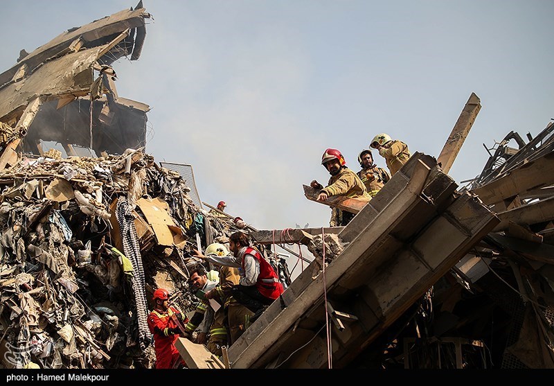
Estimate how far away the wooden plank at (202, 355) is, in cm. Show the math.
Endpoints: (175, 346), (225, 367)
True size ~ 42.0 cm
Size in the image = sqrt((225 - 175)**2 + (367 - 346)**2) = 54 px
Focal length ~ 490 px
Distance from the camera = focal length * true size / size in the image = 490 * 42.0 / 54 = 381.1 cm
